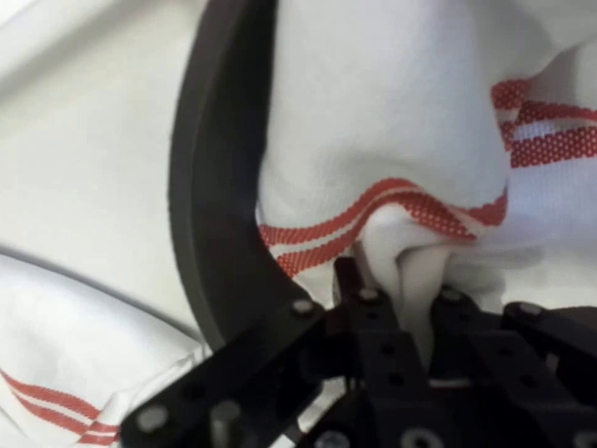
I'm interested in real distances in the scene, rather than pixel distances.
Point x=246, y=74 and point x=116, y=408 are 0.272 m apart.
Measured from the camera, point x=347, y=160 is 0.126 m away.
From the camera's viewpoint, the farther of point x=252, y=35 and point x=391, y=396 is point x=252, y=35.
